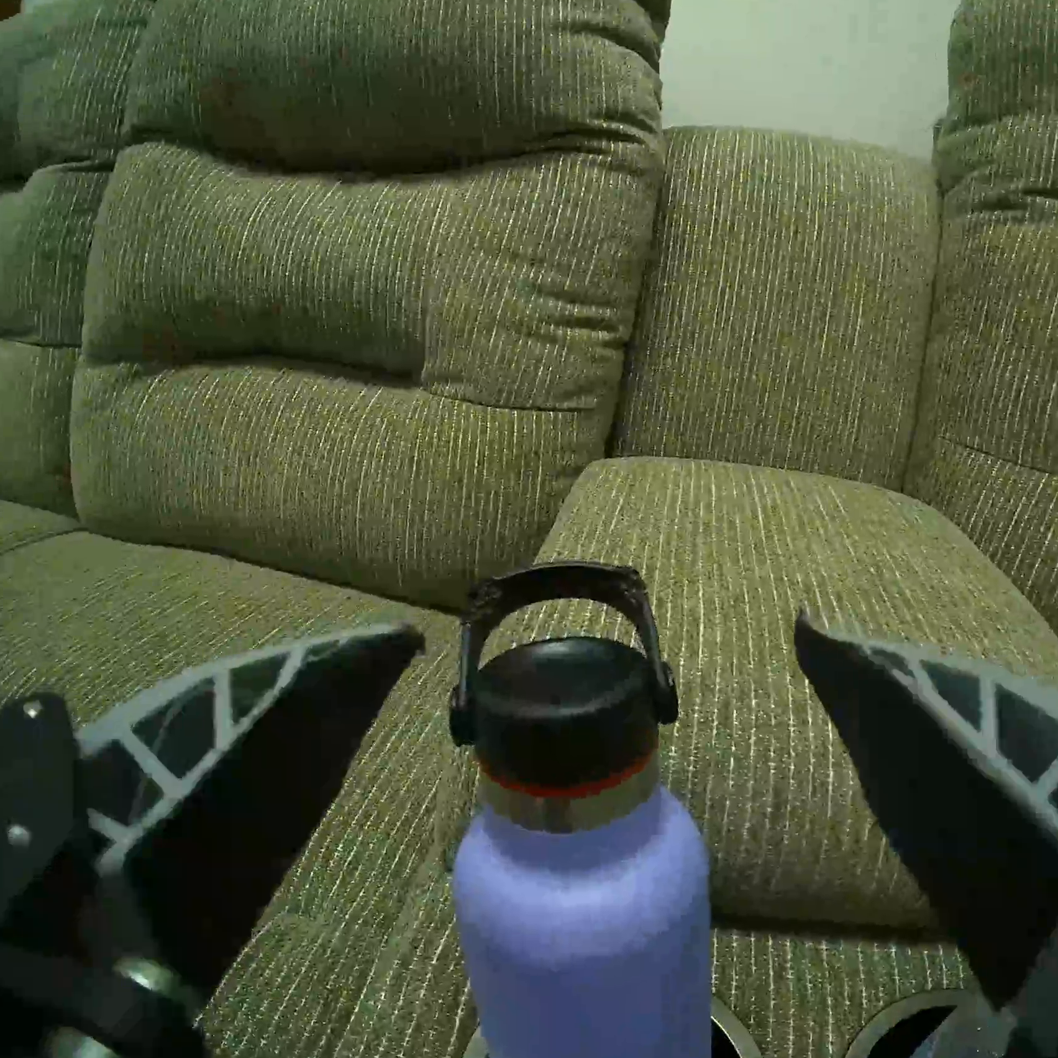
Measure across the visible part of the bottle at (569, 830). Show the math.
Physical span ≈ 6.3 cm
Edge pixels: (467, 832), (696, 828)
Apparent span = √((696 − 467)² + (832 − 828)²) = 229 px
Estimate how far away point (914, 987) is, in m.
0.20
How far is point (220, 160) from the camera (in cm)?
55.2
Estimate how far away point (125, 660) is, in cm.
38.6
